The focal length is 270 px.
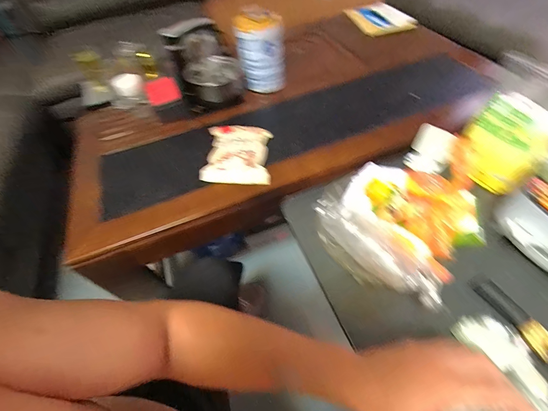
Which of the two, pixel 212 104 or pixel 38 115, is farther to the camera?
pixel 38 115

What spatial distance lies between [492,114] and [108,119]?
103.9cm

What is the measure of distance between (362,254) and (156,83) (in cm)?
77.8

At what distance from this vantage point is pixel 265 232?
1.079 meters

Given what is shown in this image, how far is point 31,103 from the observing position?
3.952ft

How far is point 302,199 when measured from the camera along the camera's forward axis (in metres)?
0.692

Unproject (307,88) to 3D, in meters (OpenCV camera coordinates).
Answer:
(0.111, -0.385, 0.908)

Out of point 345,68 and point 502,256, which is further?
point 345,68

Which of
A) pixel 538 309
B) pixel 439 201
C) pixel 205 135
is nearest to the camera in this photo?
pixel 439 201

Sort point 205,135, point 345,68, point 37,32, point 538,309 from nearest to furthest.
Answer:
point 538,309, point 205,135, point 345,68, point 37,32

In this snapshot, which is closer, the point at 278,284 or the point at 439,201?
the point at 439,201

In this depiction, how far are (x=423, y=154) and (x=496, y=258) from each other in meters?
0.280

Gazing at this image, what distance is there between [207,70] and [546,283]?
94.9 centimetres

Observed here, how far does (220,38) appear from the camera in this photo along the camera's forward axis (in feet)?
3.090

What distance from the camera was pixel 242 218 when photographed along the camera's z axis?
2.252 feet

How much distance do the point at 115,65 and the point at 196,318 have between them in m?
0.884

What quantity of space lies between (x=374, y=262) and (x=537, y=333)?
0.293 metres

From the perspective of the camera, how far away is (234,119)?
2.696 feet

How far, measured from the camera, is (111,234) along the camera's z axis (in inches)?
23.54

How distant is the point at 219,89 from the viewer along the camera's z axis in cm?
81.2

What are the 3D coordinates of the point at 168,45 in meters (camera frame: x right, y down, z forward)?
(-0.296, -0.449, 0.773)

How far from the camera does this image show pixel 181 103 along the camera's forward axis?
32.22 inches

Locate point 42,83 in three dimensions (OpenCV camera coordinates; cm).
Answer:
(-93.2, -48.9, 110.5)
